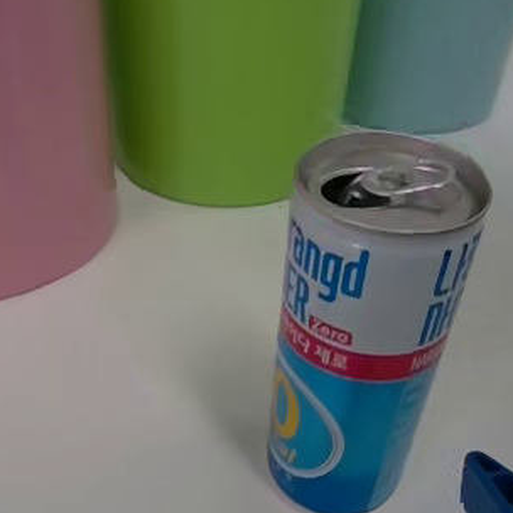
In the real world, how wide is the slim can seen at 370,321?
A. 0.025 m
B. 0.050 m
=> B
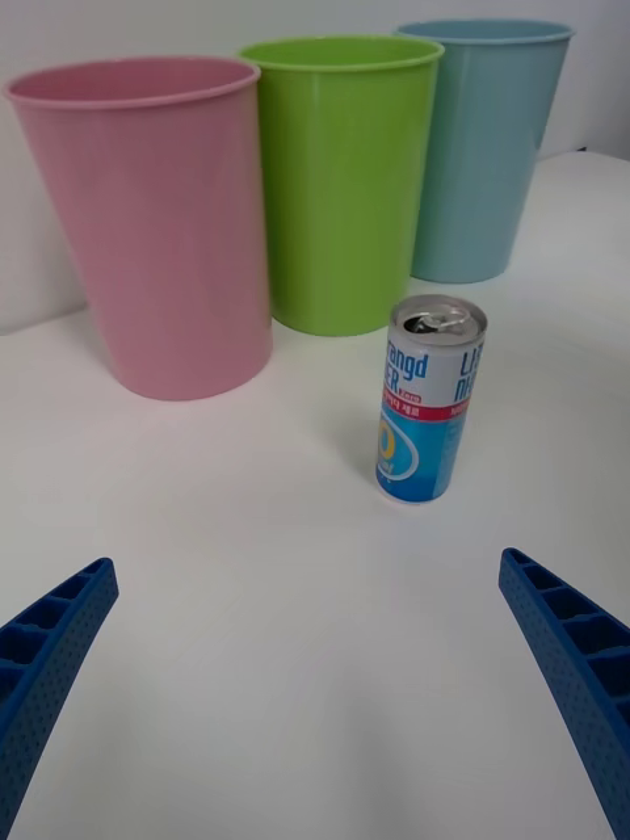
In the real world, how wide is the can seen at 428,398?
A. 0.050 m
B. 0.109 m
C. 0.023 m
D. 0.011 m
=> A
